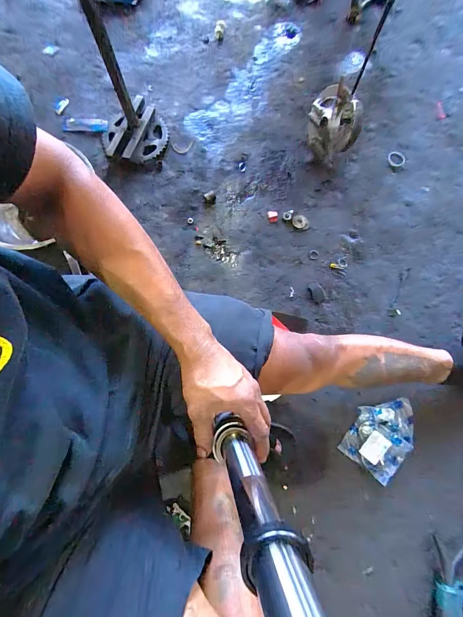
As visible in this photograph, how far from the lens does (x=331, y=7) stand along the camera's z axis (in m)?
0.895

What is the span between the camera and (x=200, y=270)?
73.3 centimetres

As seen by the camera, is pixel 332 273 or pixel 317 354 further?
pixel 332 273

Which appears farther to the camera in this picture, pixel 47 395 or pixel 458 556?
pixel 458 556

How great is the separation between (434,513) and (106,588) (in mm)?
630

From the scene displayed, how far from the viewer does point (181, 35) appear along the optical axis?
2.925 ft

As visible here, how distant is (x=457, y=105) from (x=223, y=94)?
662mm

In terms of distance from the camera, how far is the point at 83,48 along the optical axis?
0.836m

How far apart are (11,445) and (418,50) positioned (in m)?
1.298

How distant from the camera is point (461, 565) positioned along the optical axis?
1.897 ft

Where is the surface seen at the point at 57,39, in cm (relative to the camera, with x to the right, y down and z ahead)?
(-50.3, -77.5, 85.4)

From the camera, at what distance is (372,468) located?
24.54 inches

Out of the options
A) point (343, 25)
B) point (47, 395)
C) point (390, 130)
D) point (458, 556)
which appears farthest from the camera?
point (343, 25)

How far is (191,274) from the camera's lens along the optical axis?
0.733 m

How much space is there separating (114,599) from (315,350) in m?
0.379

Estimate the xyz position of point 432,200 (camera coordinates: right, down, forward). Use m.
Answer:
(0.516, -0.277, 0.761)

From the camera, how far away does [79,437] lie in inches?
10.95

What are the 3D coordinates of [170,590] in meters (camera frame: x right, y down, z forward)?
(-0.062, 0.290, 0.304)

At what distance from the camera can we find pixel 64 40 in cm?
84.7

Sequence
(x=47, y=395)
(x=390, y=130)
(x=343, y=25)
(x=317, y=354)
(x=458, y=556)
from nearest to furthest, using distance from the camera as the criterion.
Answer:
(x=47, y=395) → (x=317, y=354) → (x=458, y=556) → (x=390, y=130) → (x=343, y=25)

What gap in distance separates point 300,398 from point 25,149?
634mm

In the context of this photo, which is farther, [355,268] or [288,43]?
[288,43]

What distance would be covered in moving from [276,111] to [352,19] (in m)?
0.399
